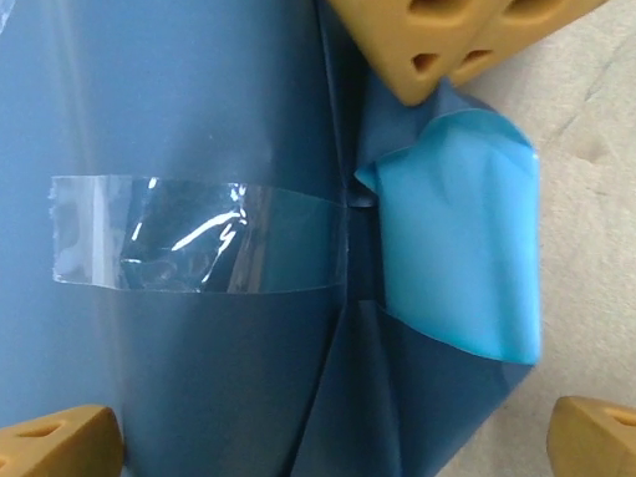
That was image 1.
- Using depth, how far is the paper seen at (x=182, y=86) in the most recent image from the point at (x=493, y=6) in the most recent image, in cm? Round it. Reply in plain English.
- About 5 centimeters apart.
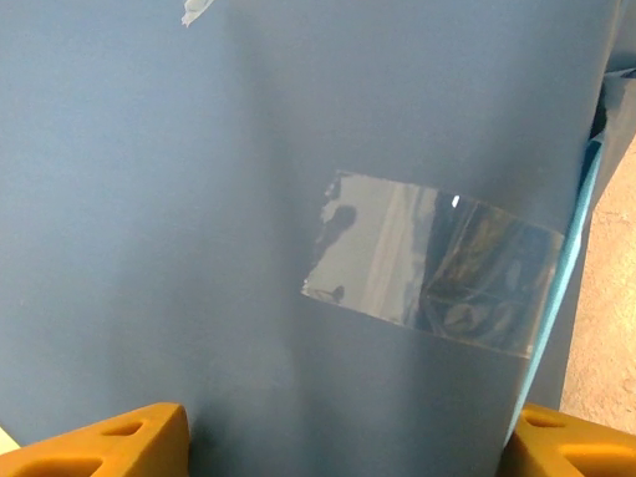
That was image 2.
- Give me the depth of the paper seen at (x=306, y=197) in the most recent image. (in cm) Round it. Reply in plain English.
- Roughly 9 centimeters.
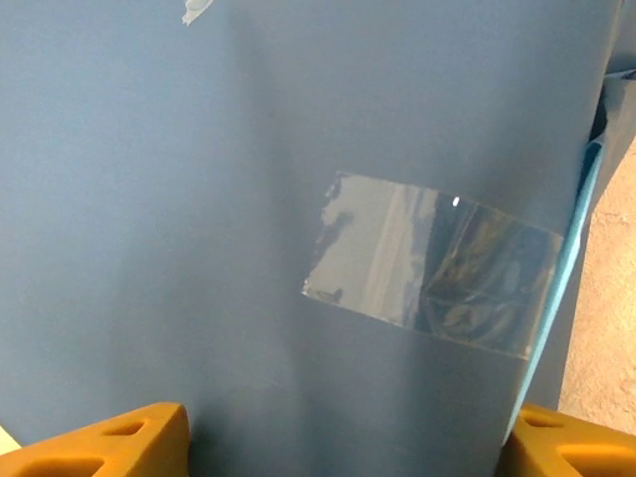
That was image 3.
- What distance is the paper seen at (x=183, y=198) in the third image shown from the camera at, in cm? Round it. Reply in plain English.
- The depth is 11 centimeters.
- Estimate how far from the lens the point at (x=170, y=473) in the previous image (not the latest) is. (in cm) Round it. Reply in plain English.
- Somewhere near 8 centimeters.
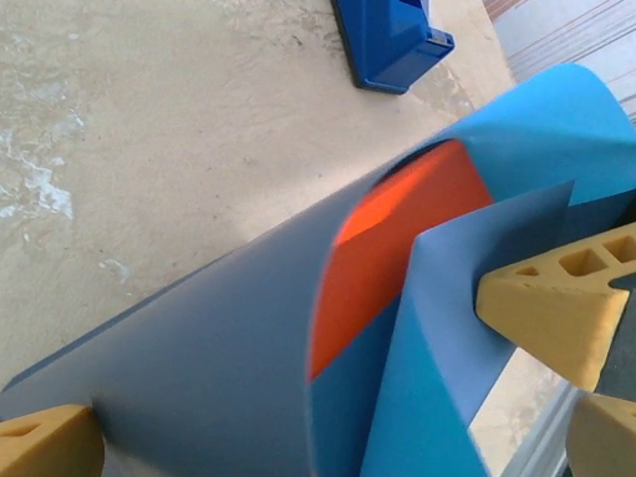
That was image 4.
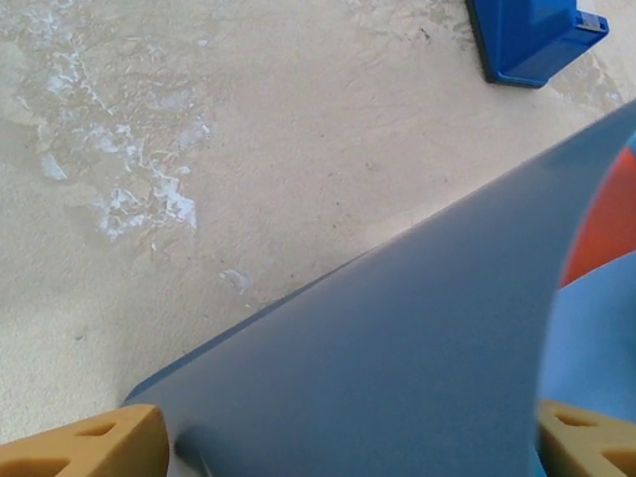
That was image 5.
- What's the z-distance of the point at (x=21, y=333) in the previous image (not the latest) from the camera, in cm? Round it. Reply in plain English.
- Around 20 centimeters.
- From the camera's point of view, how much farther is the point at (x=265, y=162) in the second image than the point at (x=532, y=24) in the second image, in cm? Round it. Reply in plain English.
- 2 centimeters farther.
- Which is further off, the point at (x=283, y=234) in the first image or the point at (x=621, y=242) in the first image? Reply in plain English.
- That's the point at (x=621, y=242) in the first image.
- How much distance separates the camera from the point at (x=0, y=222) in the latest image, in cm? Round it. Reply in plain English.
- Its depth is about 19 centimeters.
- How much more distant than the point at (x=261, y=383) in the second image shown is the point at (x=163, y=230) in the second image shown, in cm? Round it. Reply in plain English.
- About 2 centimeters.
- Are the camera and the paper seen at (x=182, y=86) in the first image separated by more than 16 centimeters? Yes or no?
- no
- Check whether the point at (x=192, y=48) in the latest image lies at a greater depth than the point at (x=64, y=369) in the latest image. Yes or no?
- yes
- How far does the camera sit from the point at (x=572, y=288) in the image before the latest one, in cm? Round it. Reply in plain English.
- 12 centimeters.
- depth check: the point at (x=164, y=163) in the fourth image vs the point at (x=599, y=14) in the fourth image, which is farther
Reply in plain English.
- The point at (x=599, y=14) in the fourth image is farther.
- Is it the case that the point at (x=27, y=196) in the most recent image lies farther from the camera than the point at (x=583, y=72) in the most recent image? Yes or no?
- no
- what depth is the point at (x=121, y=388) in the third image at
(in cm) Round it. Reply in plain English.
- It's roughly 11 centimeters from the lens.
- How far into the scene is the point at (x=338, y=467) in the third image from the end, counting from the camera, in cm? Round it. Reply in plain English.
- Maybe 8 centimeters.
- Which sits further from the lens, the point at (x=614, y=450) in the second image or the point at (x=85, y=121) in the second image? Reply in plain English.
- Probably the point at (x=85, y=121) in the second image.
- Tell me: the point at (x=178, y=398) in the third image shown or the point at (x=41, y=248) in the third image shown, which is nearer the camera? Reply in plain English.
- The point at (x=178, y=398) in the third image shown.
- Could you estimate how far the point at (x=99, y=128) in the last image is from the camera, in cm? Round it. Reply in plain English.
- The depth is 22 centimeters.
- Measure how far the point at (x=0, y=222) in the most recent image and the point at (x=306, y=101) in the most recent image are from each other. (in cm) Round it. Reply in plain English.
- Close to 16 centimeters.
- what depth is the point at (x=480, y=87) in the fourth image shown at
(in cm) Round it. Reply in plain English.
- About 54 centimeters.
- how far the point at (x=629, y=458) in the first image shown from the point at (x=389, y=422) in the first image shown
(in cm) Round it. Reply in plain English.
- Approximately 6 centimeters.
